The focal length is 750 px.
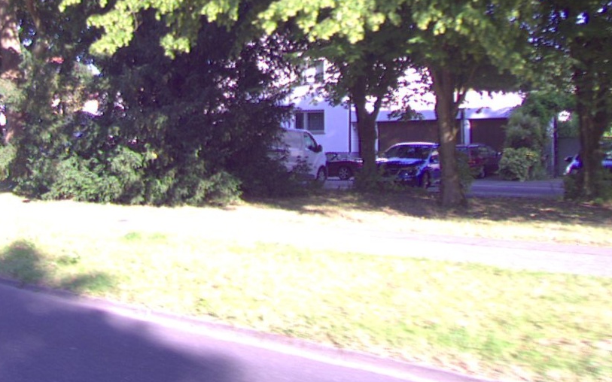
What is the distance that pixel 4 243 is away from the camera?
985 cm

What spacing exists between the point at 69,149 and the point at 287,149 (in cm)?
588

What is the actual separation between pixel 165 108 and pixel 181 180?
1767 millimetres

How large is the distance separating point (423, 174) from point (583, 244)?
10294mm

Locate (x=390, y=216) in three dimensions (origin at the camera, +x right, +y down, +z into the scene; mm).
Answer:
(1651, 485, 15852)

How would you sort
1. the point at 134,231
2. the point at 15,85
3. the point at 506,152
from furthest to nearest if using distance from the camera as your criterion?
the point at 506,152
the point at 15,85
the point at 134,231

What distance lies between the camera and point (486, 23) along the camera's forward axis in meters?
11.6

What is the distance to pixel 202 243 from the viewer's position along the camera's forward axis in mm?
9894

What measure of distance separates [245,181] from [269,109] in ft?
6.21

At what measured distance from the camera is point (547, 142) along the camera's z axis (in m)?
34.1

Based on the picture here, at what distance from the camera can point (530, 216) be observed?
607 inches

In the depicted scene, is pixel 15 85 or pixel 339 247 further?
pixel 15 85

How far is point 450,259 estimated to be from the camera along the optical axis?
8964 mm

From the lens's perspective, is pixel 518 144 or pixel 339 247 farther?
pixel 518 144

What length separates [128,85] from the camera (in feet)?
53.5

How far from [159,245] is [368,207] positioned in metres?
8.21

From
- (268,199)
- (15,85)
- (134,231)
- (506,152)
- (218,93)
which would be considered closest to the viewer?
(134,231)

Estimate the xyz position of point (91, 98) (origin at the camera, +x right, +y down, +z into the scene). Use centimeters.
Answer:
(-585, -245, 1984)

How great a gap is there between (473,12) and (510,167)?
21.3m

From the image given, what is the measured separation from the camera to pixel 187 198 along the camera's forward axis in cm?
1725

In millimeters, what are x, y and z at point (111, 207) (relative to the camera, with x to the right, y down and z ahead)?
(-4339, 388, 16340)

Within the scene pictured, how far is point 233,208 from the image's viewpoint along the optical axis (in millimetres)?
16741

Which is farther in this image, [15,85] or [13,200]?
[15,85]
